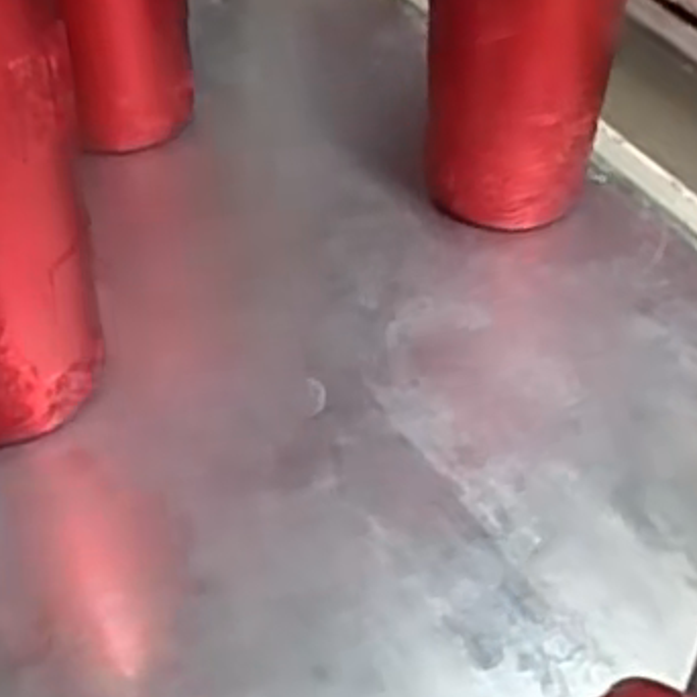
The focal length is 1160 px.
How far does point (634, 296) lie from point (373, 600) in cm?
19.1

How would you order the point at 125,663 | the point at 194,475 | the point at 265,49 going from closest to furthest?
the point at 125,663 → the point at 194,475 → the point at 265,49

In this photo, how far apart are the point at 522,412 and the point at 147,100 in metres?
0.255

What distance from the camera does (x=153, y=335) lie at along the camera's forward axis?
50.9cm

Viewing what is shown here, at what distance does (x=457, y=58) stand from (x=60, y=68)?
0.669 ft

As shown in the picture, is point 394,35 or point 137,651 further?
point 394,35

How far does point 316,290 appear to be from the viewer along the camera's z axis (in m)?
0.518

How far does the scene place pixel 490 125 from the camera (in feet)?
1.696

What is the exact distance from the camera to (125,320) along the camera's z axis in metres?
0.515

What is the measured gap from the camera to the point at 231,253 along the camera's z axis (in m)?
0.539

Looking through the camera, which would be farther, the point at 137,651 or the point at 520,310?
the point at 520,310

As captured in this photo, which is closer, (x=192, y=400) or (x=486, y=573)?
(x=486, y=573)

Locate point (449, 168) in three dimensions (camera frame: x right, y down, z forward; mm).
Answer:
(48, -85, 543)

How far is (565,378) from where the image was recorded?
1.570ft

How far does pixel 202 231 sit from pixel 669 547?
10.24 inches

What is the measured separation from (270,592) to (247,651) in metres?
0.021

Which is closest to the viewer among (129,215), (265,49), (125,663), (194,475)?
(125,663)

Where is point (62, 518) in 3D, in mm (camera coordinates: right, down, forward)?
(-100, 60, 427)

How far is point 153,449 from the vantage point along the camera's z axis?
0.455 m

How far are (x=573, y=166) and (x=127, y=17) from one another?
0.218m

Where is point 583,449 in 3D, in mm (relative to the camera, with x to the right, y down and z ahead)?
(93, 40, 452)

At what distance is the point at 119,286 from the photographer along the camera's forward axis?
0.529 metres

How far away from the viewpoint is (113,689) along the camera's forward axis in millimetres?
382
